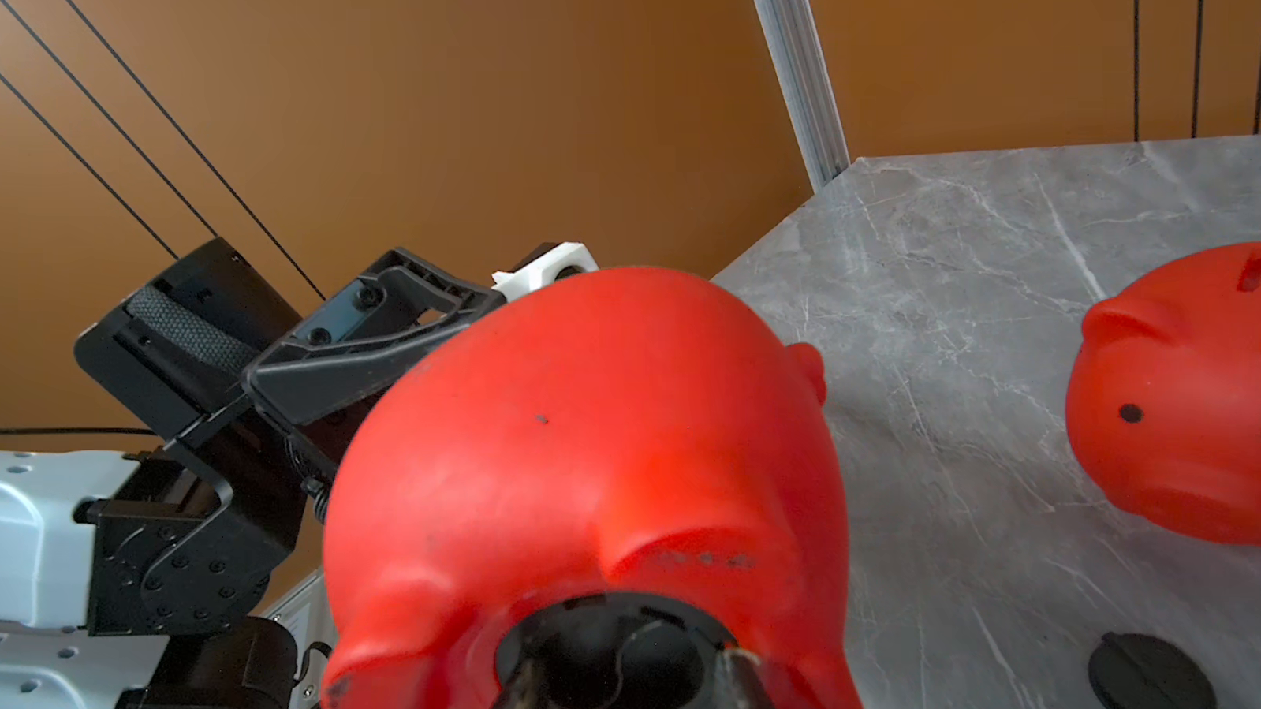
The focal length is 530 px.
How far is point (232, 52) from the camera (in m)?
0.46
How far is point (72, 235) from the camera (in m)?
0.45
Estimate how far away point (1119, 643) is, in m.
0.21
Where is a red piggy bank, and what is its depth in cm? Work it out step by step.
Position in the image: (1235, 410)
Endpoints: (1236, 245), (1236, 543)
Size in pixels = 543 - 245 = 298 px
Physical size: about 10.6 cm
Distance from the camera = focal length * physical size / size in pixels = 530 * 10.6 / 298 = 18.9 cm
